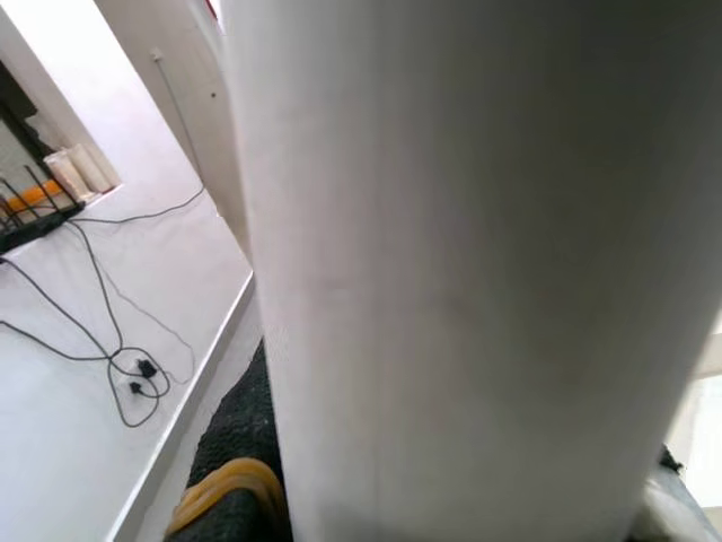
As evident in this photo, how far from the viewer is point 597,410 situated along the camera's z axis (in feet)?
0.164

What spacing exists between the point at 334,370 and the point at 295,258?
0.014m

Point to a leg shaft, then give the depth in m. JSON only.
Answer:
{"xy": [451, 272], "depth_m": 0.046}

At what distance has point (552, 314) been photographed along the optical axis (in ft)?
0.152

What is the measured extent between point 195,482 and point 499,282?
0.055 m

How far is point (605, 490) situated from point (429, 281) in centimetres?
3.4

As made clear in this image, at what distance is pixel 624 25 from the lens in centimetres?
4.0

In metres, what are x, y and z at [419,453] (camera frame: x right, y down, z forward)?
(0.007, 0.022, 0.054)

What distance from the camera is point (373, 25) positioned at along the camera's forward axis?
4.2 centimetres

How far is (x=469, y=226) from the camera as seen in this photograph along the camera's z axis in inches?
1.76

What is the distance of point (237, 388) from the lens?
9.0cm

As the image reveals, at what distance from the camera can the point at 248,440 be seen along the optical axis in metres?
0.069

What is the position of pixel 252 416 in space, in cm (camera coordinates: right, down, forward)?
(-1.7, 2.4, 7.2)

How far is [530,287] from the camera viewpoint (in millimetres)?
46
